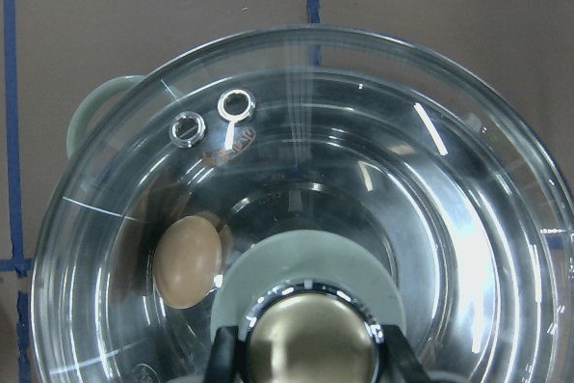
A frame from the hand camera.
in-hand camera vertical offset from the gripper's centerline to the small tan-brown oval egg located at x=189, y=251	Up 0.01 meters
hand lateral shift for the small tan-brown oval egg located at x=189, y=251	Left 0.06 meters
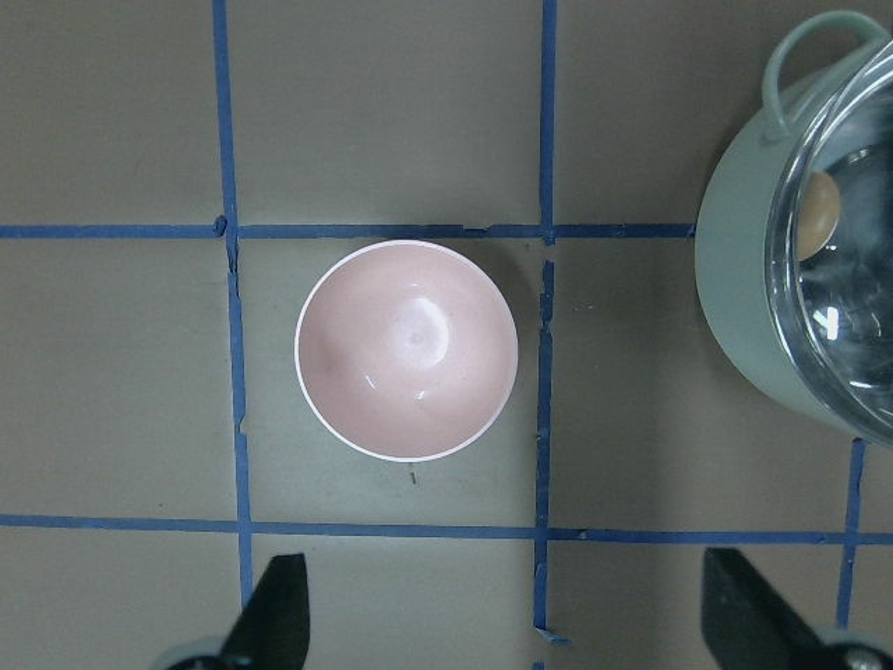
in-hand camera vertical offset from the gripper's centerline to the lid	Up 0.09 meters
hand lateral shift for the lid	Right 0.22 meters
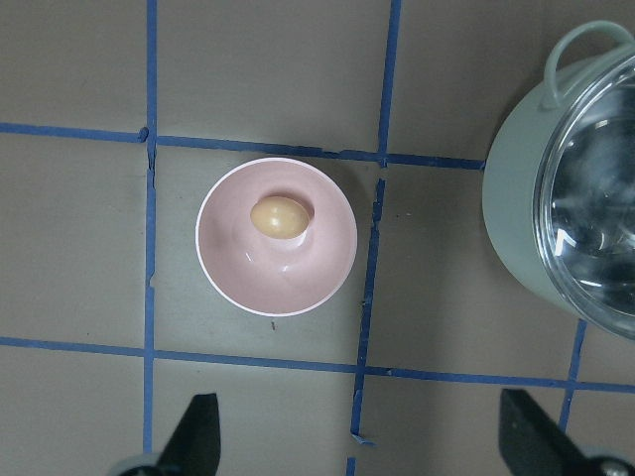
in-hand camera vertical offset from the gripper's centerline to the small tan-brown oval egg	Up 0.05 meters
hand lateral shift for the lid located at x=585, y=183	Right 0.24 meters
